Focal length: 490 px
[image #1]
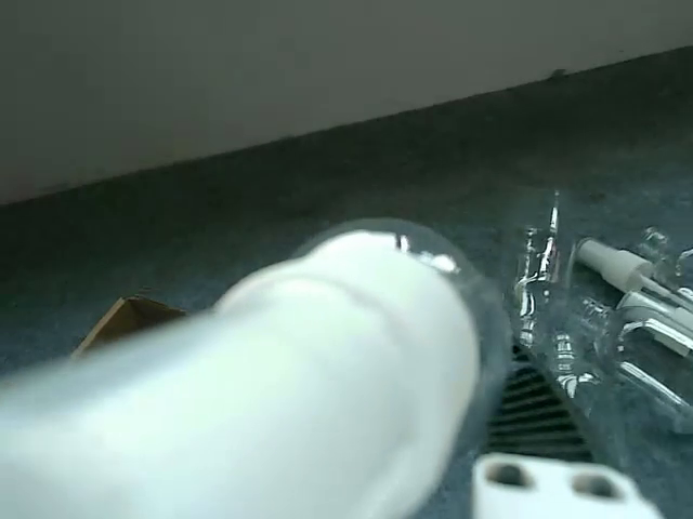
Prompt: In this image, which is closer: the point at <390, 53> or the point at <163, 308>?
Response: The point at <163, 308> is closer.

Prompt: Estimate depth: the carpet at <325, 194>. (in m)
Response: 0.403 meters, roughly.

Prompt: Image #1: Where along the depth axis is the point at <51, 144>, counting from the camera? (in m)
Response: Around 0.421 meters.

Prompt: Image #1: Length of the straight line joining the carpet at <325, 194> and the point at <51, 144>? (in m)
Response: It's about 0.240 meters.

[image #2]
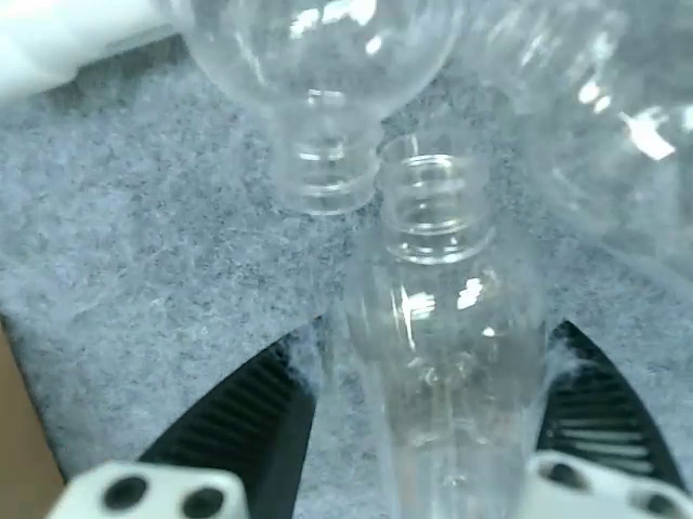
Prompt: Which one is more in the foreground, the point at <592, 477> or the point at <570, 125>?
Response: The point at <592, 477> is the nearer one.

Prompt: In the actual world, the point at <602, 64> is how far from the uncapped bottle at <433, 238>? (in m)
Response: 0.047 meters or so.

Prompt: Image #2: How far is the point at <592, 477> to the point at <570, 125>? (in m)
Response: Straight line: 0.067 meters.

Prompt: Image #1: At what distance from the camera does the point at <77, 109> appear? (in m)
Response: Close to 0.399 meters.

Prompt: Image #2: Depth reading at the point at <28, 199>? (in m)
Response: Its depth is about 0.117 meters.

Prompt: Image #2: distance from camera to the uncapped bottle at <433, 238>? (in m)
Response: The uncapped bottle at <433, 238> sits about 0.109 meters away.

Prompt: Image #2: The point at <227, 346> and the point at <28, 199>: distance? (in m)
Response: It's about 0.063 meters.

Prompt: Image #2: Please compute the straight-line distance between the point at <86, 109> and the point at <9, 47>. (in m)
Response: I'd say 0.024 meters.

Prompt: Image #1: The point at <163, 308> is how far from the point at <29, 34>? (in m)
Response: ~0.228 meters

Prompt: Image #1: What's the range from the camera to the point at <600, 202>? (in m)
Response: 0.345 meters, roughly.

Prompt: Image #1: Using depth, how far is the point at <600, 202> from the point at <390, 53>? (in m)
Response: Looks like 0.203 meters.

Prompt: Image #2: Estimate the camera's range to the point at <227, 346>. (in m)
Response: Maybe 0.142 meters.

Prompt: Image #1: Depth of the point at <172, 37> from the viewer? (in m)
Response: That's 0.369 meters.

